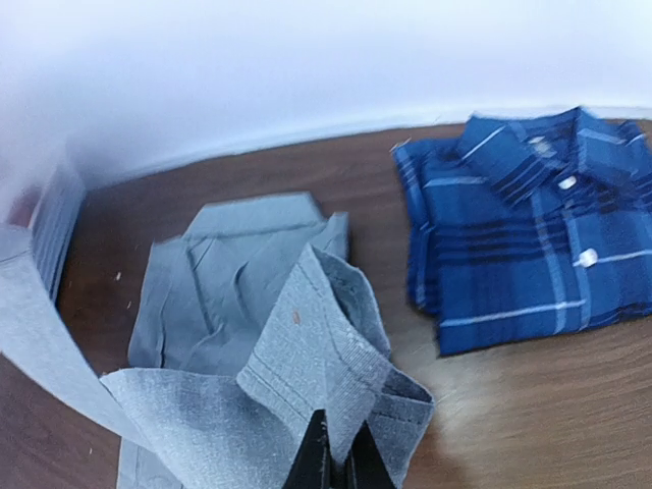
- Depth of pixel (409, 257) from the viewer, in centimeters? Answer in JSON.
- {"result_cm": 31.4}
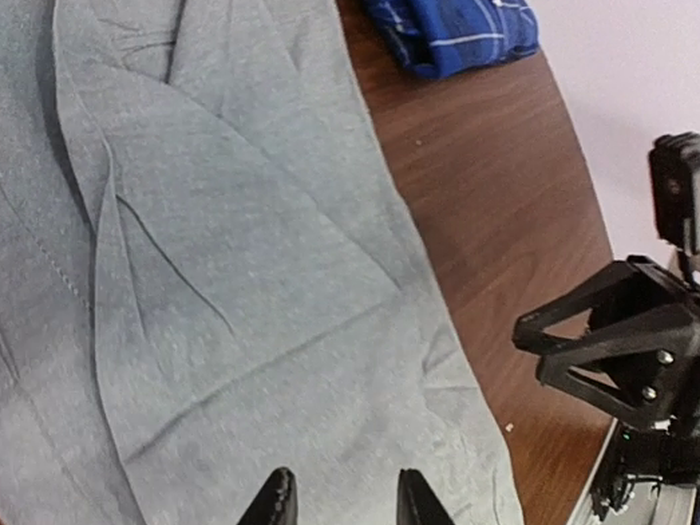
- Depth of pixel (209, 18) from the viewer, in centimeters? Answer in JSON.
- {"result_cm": 17.7}
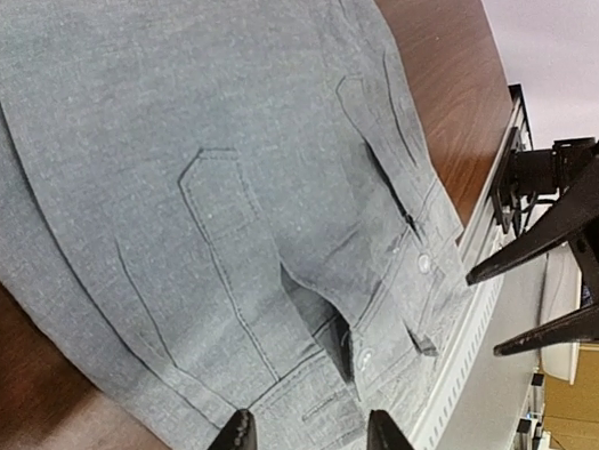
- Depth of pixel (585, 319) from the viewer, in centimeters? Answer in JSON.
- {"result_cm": 11.7}
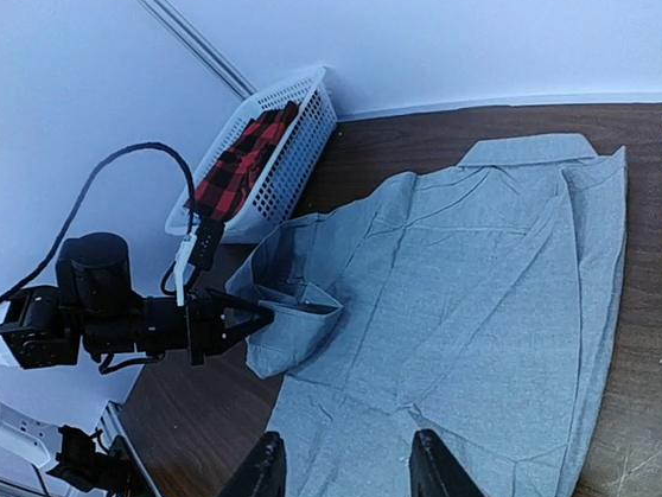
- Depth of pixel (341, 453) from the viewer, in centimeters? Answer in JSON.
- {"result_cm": 36.4}
